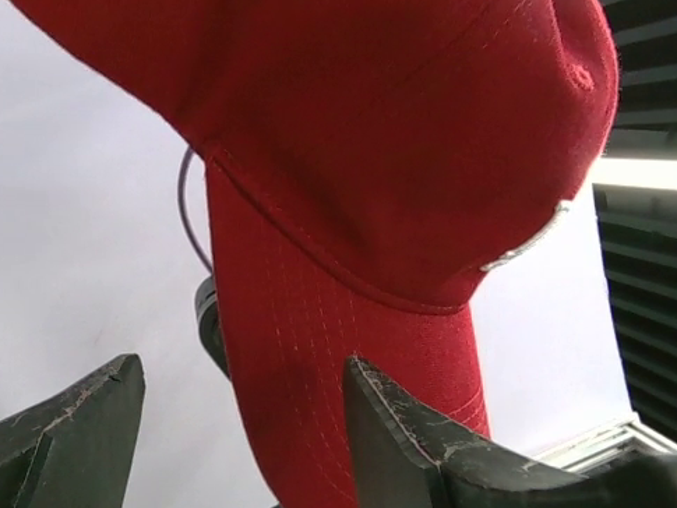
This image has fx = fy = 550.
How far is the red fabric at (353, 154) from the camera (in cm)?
15.0
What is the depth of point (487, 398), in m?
0.88
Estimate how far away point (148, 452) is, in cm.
81.7
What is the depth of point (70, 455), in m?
0.10
